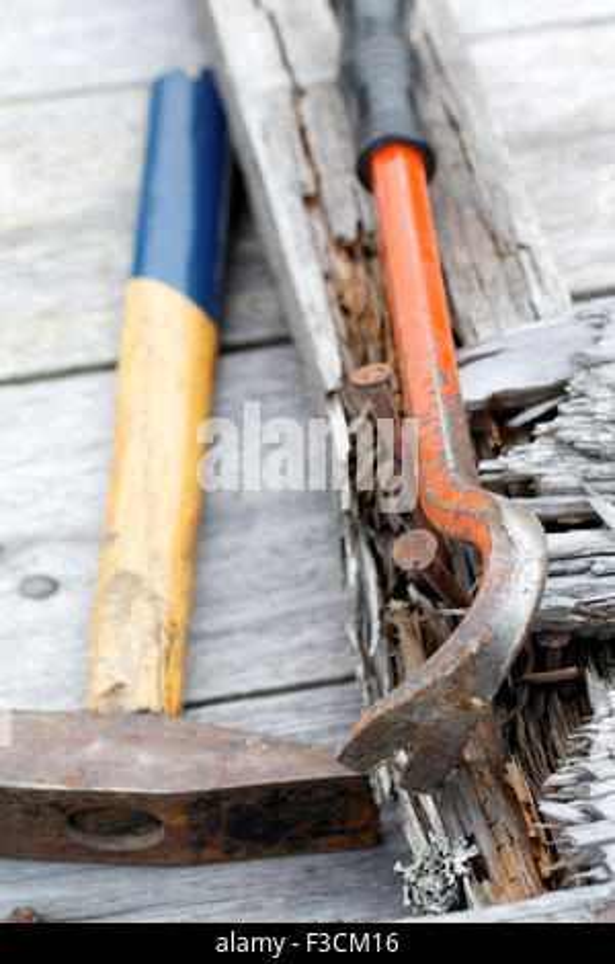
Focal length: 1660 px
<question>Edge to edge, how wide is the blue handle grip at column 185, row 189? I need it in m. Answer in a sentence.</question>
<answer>The estimated width of the blue handle grip at column 185, row 189 is 0.034 m.</answer>
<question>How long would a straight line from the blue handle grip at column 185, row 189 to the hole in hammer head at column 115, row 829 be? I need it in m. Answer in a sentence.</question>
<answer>distance from the blue handle grip at column 185, row 189 to the hole in hammer head at column 115, row 829 is roughly 0.268 m</answer>
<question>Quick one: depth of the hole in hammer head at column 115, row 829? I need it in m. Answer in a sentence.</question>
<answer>The distance from the camera to the hole in hammer head at column 115, row 829 is 0.502 m.</answer>
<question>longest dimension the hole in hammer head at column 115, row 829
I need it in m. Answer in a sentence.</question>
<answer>In the real world, the longest dimension of the hole in hammer head at column 115, row 829 is about 0.030 m.</answer>
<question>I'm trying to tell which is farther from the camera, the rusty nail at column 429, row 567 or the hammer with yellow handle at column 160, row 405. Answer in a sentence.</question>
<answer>Comparing the rusty nail at column 429, row 567 with the hammer with yellow handle at column 160, row 405, the object at greater depth is the hammer with yellow handle.</answer>
